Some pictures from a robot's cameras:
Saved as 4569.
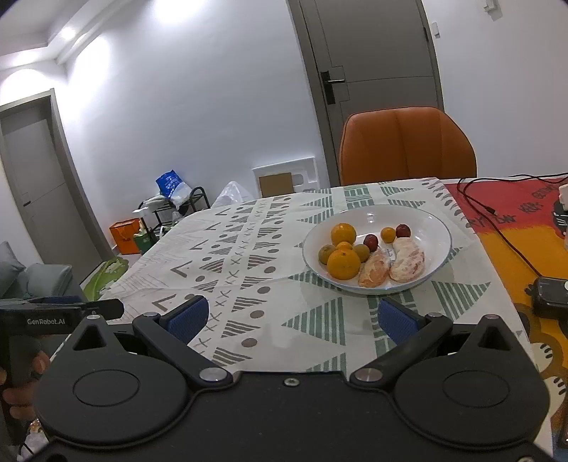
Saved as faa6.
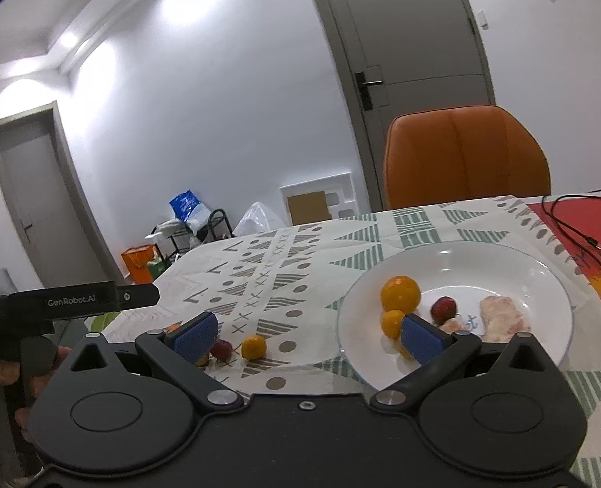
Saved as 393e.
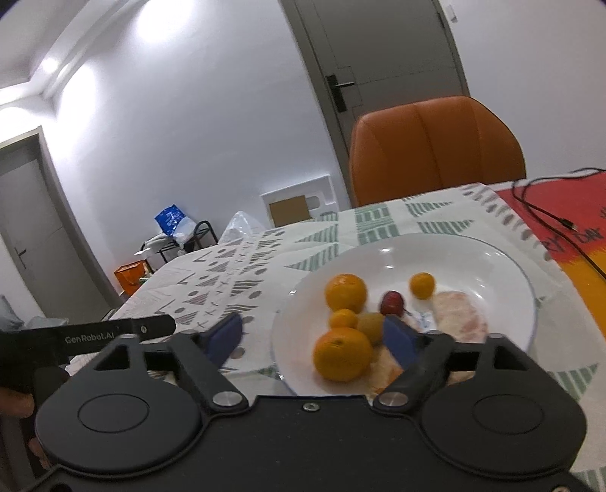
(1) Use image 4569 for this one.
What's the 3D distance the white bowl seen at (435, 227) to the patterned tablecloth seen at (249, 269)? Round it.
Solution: That's roughly 1ft.
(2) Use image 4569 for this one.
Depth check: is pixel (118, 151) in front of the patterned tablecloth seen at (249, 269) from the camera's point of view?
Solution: no
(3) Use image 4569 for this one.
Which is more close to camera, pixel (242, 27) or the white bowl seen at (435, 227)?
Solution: The closer one is the white bowl seen at (435, 227).
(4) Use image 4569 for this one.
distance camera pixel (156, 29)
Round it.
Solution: Maybe 5ft.
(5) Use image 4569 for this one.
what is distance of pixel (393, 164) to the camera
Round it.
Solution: The depth is 3ft.
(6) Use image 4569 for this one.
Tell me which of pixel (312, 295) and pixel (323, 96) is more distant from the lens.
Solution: Pixel (323, 96), by depth.
